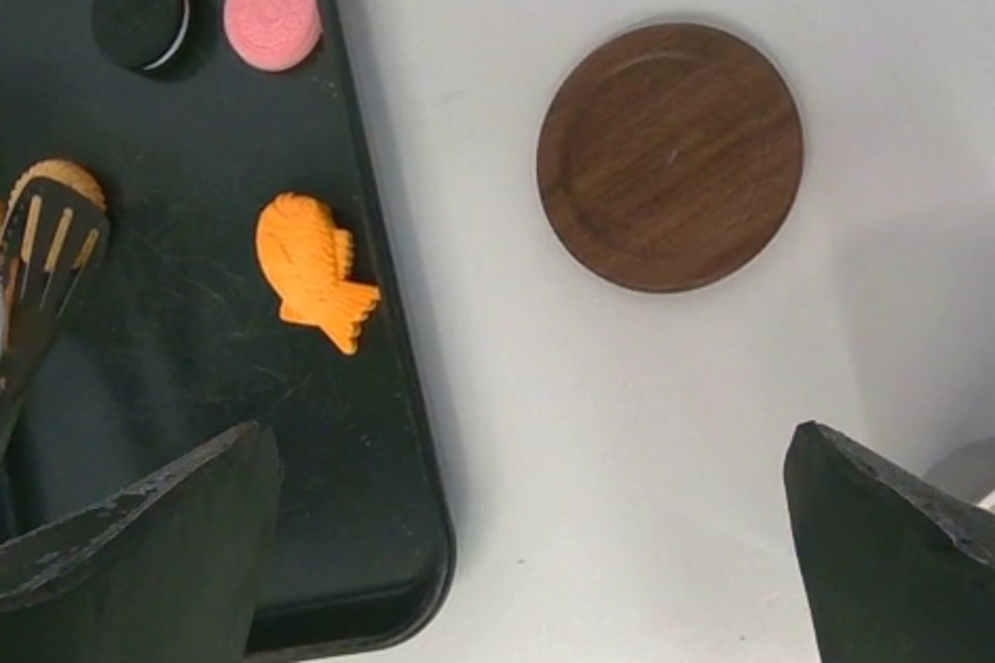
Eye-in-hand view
Prompt: The gripper's maximum opening is 40 mm. Is the dark wooden coaster seen at (668, 157) too wide to go between the fingers?
A) Yes B) No
Response: A)

Prompt: The pink round stays put; if you carried the dark wooden coaster seen at (668, 157) there, would you move it right or left across the image?
A) right B) left
Response: B)

Prompt: Ignoring left and right, is the dark wooden coaster seen at (668, 157) up or down from the pink round in the picture?
A) up B) down
Response: B)

